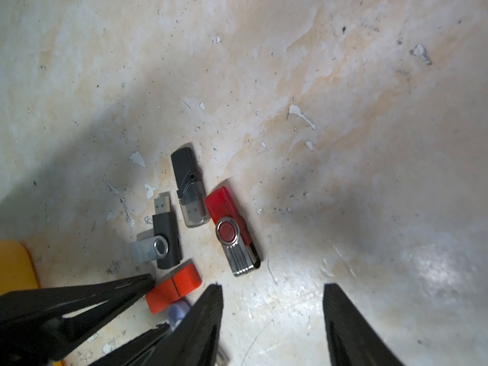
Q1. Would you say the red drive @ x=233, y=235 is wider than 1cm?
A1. yes

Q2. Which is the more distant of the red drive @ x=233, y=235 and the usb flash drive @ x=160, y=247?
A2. usb flash drive

